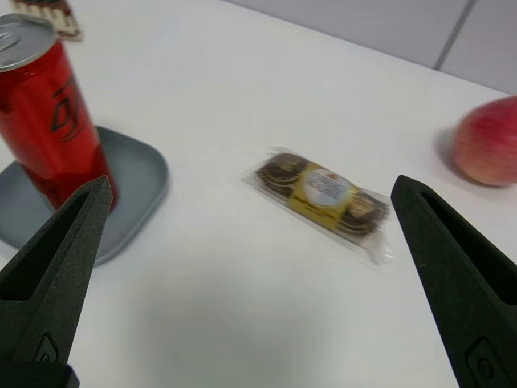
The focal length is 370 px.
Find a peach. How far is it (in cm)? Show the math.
Position in the image: (506, 138)
Endpoints: (496, 187), (515, 95)
Size in pixels = sqrt((515 - 496)^2 + (187 - 95)^2) = 94 px
Actual size ≈ 7.7 cm
Distance = focal length * actual size / size in pixels = 370 * 7.7 / 94 = 30.3 cm
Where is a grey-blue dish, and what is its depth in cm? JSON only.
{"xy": [135, 173], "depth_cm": 33.7}
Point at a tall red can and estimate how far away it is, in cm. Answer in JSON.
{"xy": [32, 110], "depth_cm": 20.4}
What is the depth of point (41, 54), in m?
0.19
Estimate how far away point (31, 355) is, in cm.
6.7
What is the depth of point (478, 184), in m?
0.34
